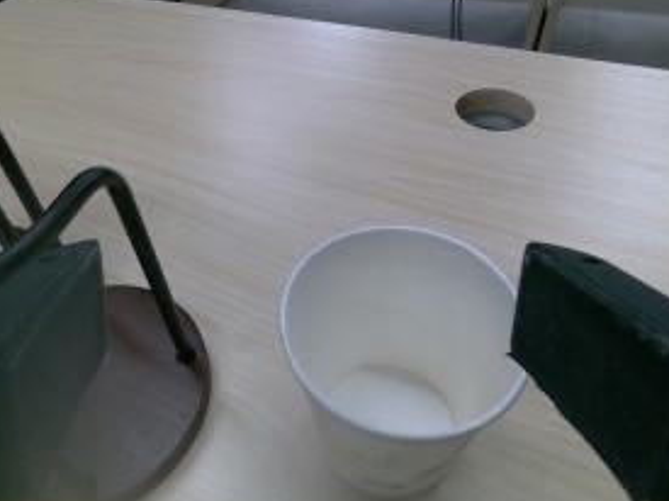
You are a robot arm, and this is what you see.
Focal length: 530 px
what depth is the upright paper cup @ <405, 356> at
(in cm) Just the number.
23.1

Can you see whether pixel <577, 44> or pixel <242, 47> is farther from the camera?
pixel <577, 44>

How much depth separates pixel <132, 436> from pixel <305, 139> (cm)? Just the number.
14.3

Now find how far pixel <383, 49> is from the upright paper cup @ <405, 356>. (in cm) Just the number.
27.7

Pixel <463, 268> vs pixel <383, 49>, which is nearer the lens?
pixel <463, 268>

Range to pixel <334, 52> (cm)? Just the number.
42.0

What is the distance between pixel <463, 268> and pixel <132, 436>, measured point to point (cm)? Just the number.
14.1

Determine the distance from pixel <305, 139> to pixel <242, 47>. (in cm) Just the number.
14.6

